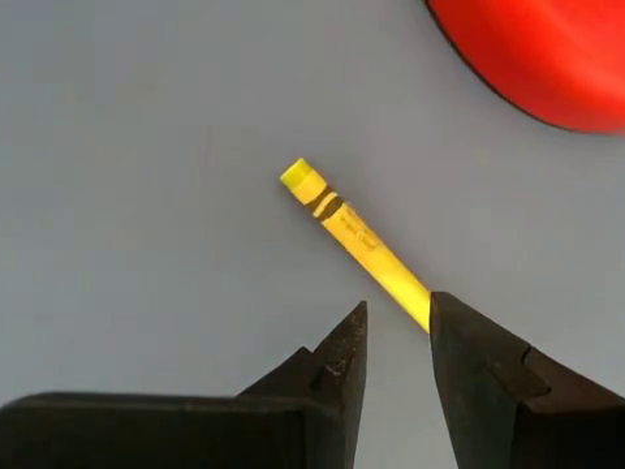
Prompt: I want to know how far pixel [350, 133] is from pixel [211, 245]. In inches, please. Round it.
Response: roughly 2 inches

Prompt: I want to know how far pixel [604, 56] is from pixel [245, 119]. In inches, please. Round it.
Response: roughly 4 inches

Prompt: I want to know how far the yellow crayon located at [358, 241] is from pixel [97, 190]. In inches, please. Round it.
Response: roughly 3 inches

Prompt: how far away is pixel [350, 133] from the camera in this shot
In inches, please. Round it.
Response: roughly 5 inches

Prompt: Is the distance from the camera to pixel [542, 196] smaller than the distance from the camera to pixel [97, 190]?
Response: nope

